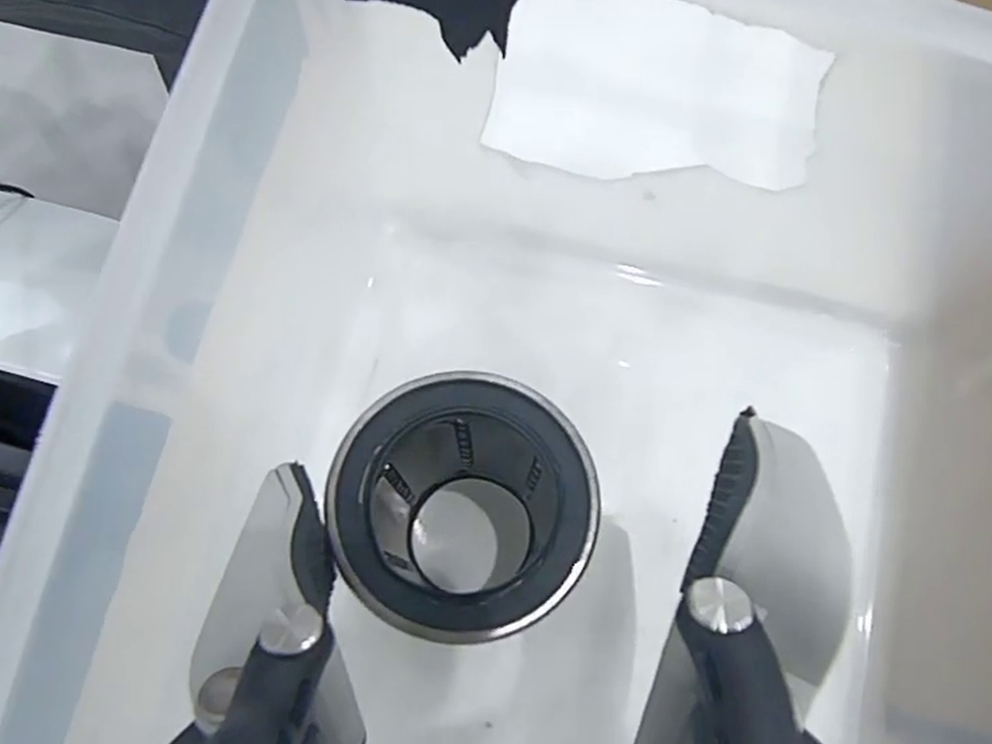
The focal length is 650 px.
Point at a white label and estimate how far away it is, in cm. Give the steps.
Position in the image: (654, 99)
Endpoints: (506, 57), (814, 130)
Size in pixels = sqrt((814 - 506)^2 + (130 - 57)^2) = 317 px
True size: about 7.1 cm
Distance from the camera = focal length * true size / size in pixels = 650 * 7.1 / 317 = 14.6 cm
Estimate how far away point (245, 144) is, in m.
0.120
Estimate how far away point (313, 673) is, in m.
0.083
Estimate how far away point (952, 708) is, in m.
0.155
